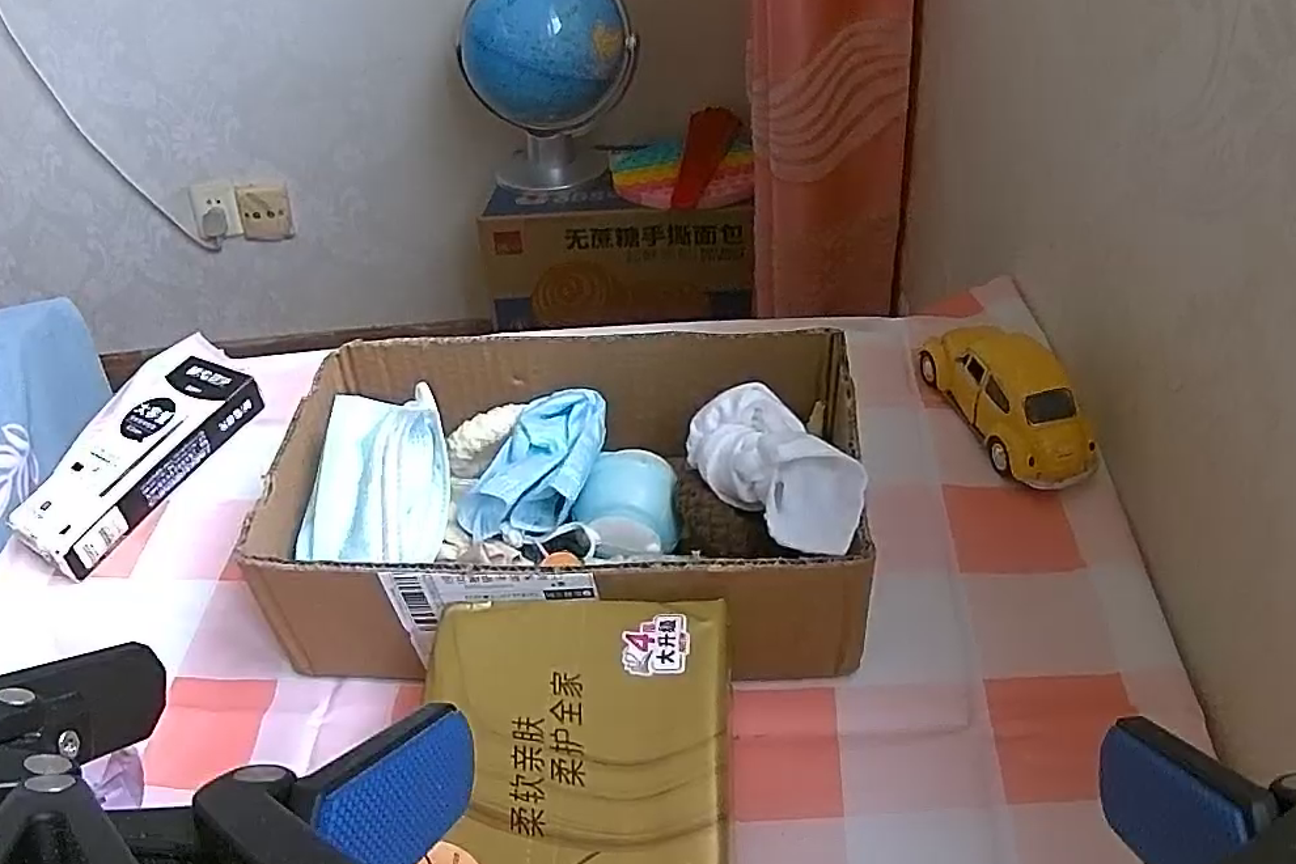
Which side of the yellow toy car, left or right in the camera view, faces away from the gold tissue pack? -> right
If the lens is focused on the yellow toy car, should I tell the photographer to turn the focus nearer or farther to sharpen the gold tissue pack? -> nearer
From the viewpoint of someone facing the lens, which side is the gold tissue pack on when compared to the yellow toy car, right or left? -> right
